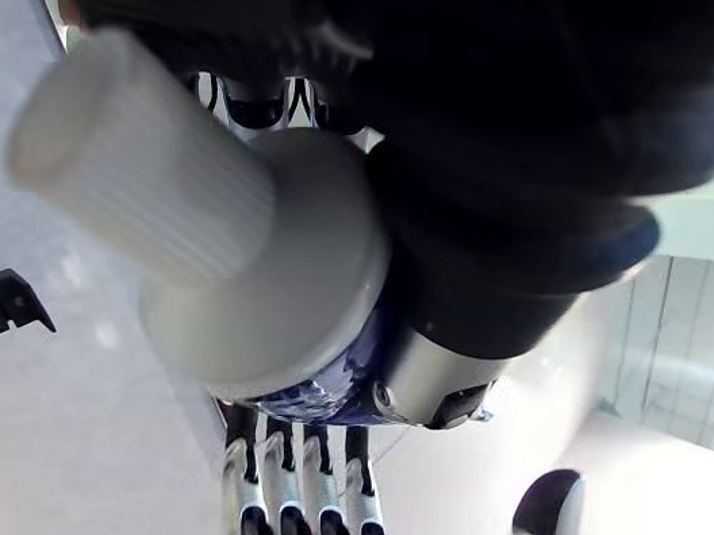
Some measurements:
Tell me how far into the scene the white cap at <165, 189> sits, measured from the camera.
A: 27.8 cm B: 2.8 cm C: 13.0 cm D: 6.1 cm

D

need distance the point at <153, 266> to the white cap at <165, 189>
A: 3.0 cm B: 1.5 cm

B

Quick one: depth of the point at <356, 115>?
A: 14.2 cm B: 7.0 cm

B

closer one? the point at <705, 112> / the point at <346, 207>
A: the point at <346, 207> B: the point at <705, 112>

B

